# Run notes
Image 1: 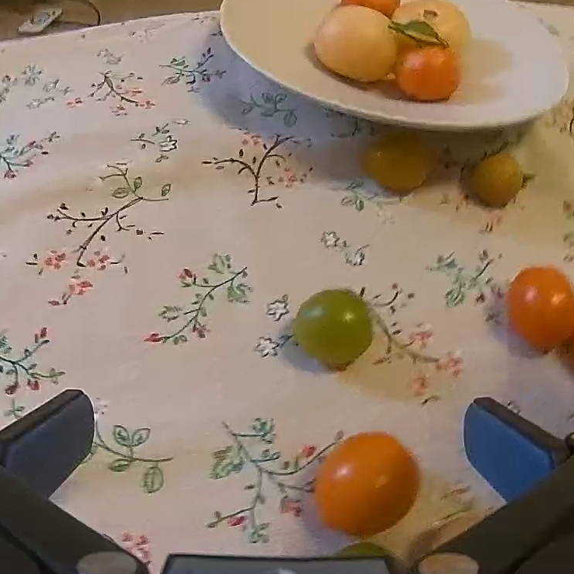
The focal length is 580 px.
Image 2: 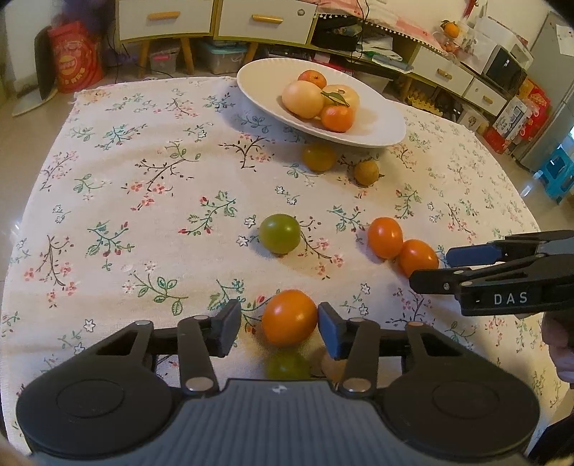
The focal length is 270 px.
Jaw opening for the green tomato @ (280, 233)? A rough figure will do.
3 cm
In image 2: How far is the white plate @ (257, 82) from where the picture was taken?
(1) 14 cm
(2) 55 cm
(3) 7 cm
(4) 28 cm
(4) 28 cm
